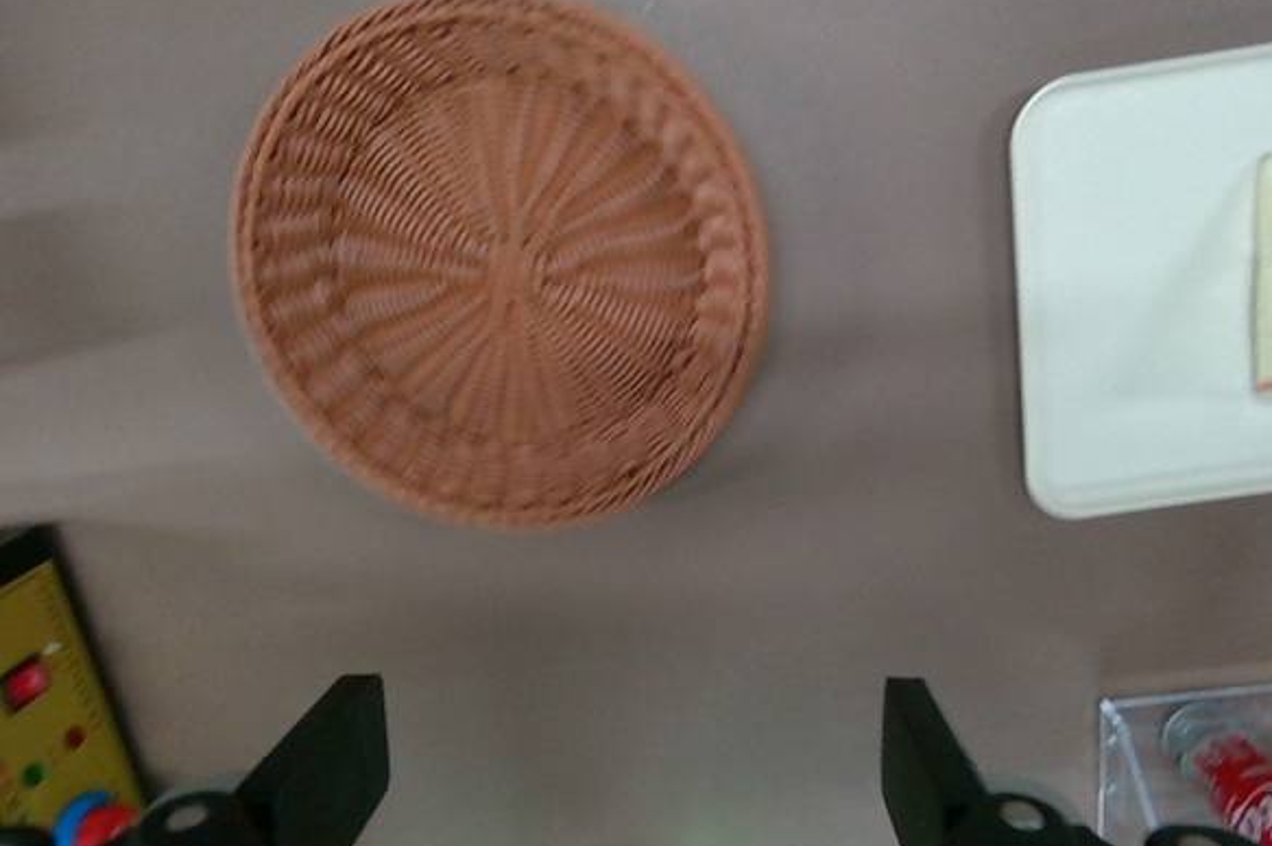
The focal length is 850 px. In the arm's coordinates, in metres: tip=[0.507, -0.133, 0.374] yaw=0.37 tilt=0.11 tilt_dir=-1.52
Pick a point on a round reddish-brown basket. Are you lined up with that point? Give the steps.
Round reddish-brown basket: pixel (502, 254)
Going straight down, the gripper lands at: (699, 354)
Error right in the image ≈ -0.114 m
Error up in the image ≈ 0.056 m
Image right, in the arm's axes = (cos(yaw), sin(yaw)) = (cos(0.37), sin(0.37)) = (0.932, 0.362)
Image up, in the arm's axes = (-sin(yaw), cos(yaw)) = (-0.362, 0.932)
Move = error right · image right + error up · image up = -0.114 · (0.932, 0.362) + 0.056 · (-0.362, 0.932) = (-0.127, 0.011) m
New position = tip + move = (0.507, -0.133) + (-0.127, 0.011) = (0.380, -0.122) m
Length of the move = √((-0.127)² + 0.011²) = 0.127 m
Lined up (within 0.02 m)? 0.127 ≥ 0.02, so no
